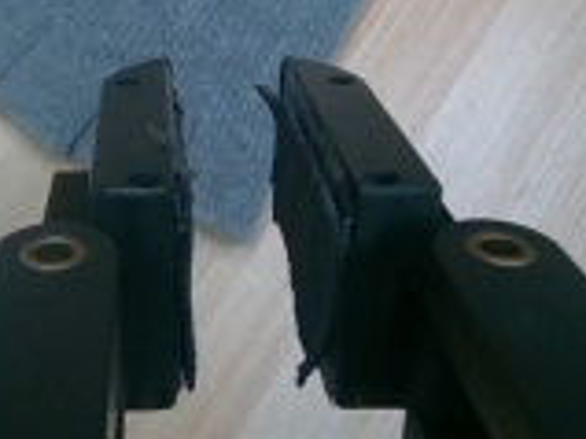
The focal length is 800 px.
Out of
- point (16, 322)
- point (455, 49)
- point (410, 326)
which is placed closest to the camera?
point (16, 322)

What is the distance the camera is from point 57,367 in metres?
0.061

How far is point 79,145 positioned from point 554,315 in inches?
5.57

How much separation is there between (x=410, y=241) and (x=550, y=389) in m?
0.025

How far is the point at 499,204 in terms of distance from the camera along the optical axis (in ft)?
0.713

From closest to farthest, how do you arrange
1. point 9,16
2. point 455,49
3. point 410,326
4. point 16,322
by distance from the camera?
point 16,322 → point 410,326 → point 9,16 → point 455,49

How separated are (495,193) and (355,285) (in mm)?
140

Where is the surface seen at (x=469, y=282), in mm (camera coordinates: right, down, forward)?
(15, 5, 74)

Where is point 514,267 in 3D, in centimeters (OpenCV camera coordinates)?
(2.0, 0.4, 7.7)

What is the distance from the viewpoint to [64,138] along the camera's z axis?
18.7 centimetres

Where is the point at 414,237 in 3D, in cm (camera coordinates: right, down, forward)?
(1.2, 0.2, 8.4)

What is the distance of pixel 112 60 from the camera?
190mm

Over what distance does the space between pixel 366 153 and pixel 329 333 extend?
0.065ft

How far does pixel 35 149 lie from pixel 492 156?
118 millimetres

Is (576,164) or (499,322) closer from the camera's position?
(499,322)

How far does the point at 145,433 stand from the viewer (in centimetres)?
18.9

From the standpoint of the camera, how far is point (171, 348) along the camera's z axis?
88mm

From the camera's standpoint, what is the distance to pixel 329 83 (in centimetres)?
10.5

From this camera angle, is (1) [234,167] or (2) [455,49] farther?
(2) [455,49]

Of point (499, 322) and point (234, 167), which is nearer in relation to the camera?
point (499, 322)

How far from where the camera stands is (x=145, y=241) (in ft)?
0.273

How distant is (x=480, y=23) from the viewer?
0.221m
